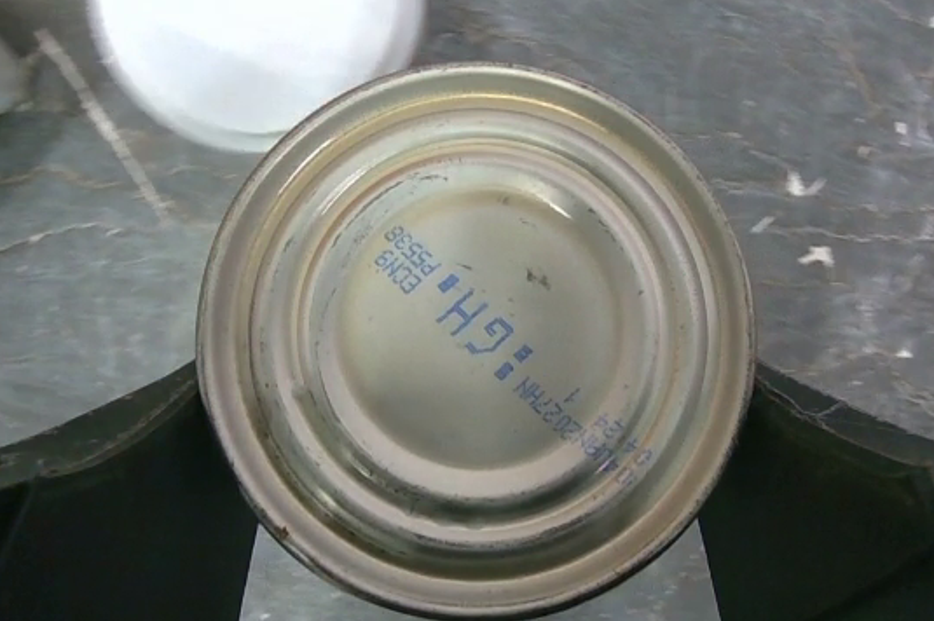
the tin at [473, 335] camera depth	101 mm
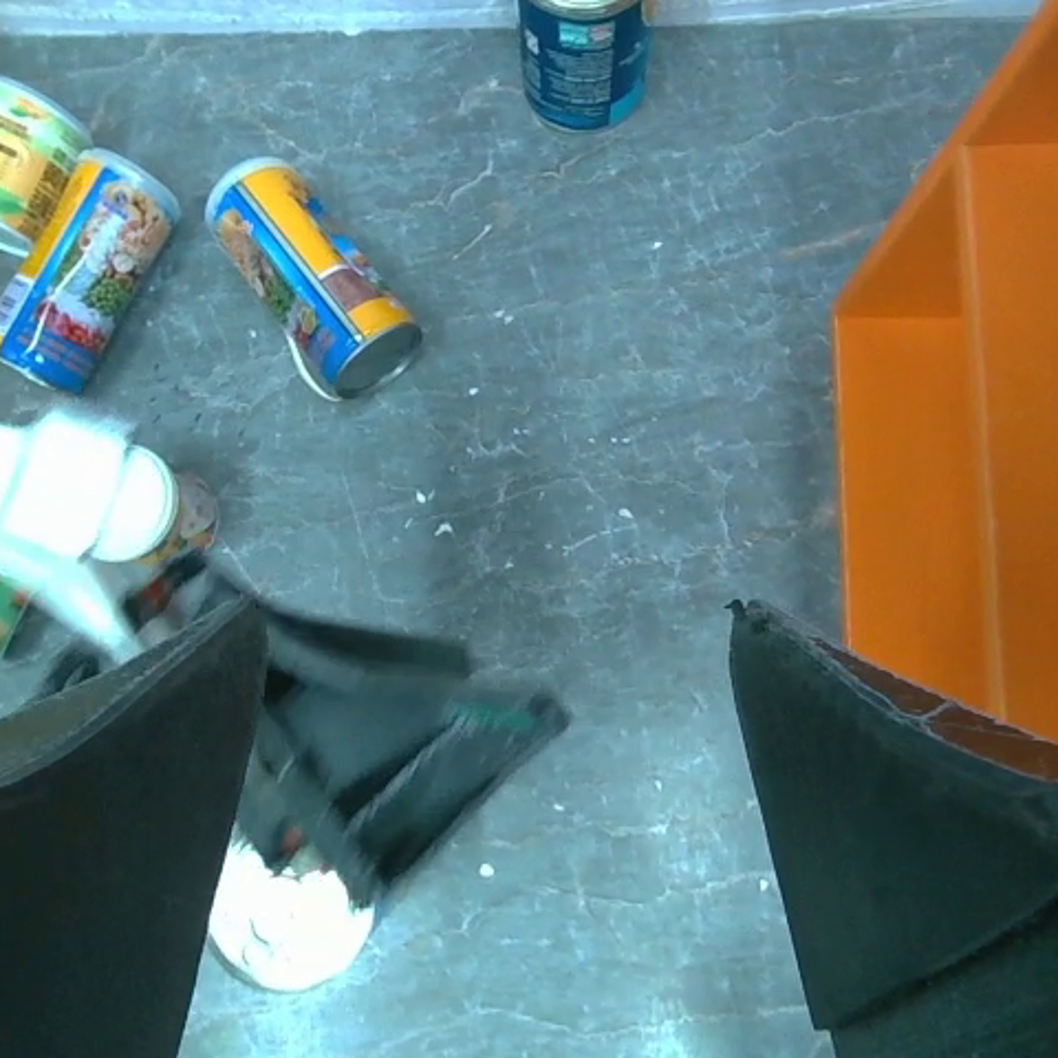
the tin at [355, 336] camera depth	488 mm
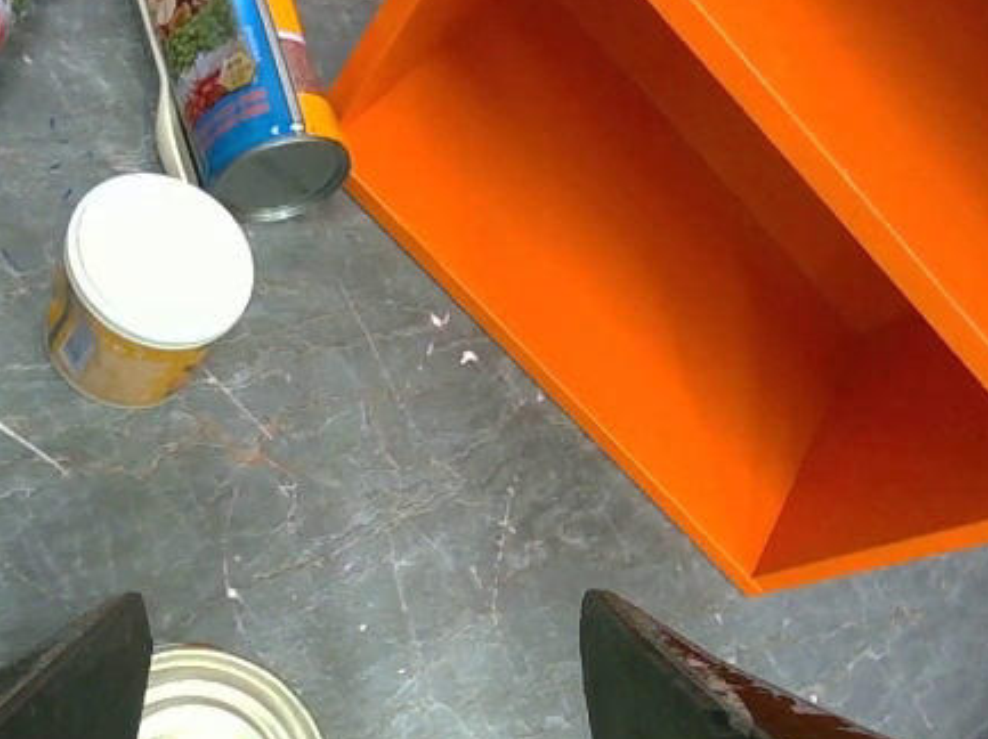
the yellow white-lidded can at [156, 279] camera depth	310 mm
